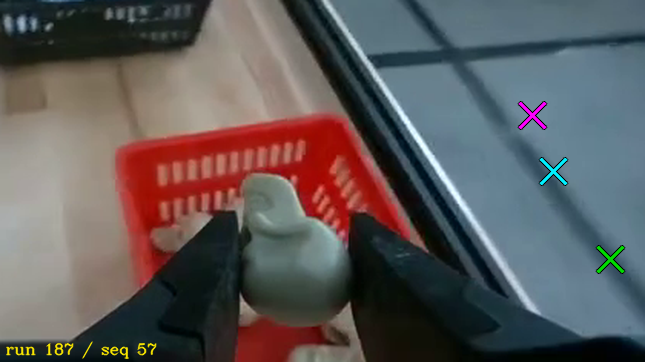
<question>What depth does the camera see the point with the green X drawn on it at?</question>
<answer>1491 millimetres</answer>
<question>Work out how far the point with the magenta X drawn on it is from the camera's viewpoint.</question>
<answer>1780 millimetres</answer>
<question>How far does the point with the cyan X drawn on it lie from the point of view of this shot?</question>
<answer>1646 millimetres</answer>
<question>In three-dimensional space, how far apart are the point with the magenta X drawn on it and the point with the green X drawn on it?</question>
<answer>531 millimetres</answer>
